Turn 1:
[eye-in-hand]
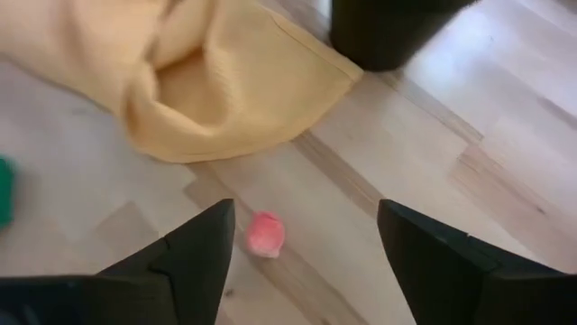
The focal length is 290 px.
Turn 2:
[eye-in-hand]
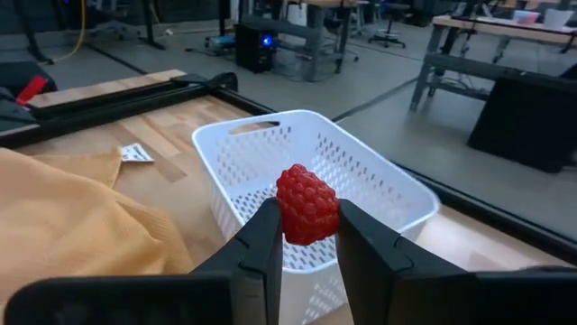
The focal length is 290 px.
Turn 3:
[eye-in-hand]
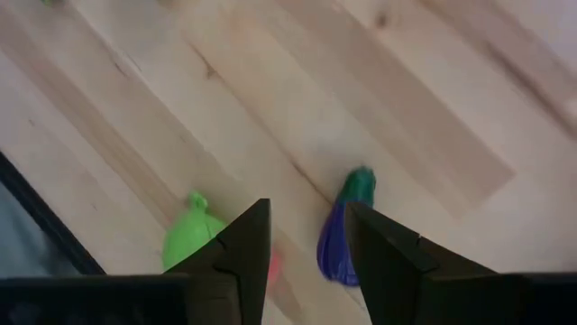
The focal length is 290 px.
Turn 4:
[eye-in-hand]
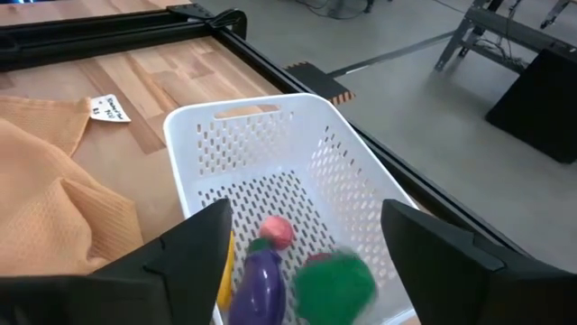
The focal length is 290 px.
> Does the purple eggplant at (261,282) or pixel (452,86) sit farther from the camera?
In terms of distance to the camera, between the purple eggplant at (261,282) and pixel (452,86) the larger belongs to pixel (452,86).
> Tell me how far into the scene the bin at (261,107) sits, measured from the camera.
The bin at (261,107) lies at roughly 26.2 cm from the camera.
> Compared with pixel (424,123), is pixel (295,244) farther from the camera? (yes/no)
No
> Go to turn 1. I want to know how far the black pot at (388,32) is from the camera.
The black pot at (388,32) appears at a camera distance of 20.5 cm.
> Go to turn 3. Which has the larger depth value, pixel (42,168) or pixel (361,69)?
Out of pixel (42,168) and pixel (361,69), the one further from the camera is pixel (42,168).
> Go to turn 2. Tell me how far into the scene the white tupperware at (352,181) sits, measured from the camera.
The camera's distance to the white tupperware at (352,181) comes out to 29.9 cm.
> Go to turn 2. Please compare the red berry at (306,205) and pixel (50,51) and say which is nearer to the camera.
Looking at the red berry at (306,205) and pixel (50,51), what sits nearer the lens is the red berry at (306,205).
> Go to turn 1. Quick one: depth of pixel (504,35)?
Relative to the camera, pixel (504,35) sits at a depth of 28.1 cm.
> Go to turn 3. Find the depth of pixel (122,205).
The depth of pixel (122,205) is 24.1 cm.
